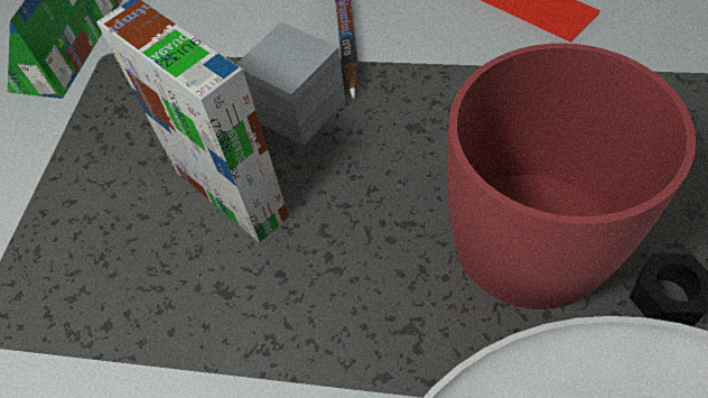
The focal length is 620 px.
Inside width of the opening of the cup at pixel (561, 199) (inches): 3.6
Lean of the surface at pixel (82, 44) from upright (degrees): 0
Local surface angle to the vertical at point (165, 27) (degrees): 90
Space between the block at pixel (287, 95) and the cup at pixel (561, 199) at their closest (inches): 4.0
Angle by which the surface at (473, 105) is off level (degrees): 89
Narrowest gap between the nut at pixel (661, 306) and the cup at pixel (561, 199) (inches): 0.4
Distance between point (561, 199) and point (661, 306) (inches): 3.1
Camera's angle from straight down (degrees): 36
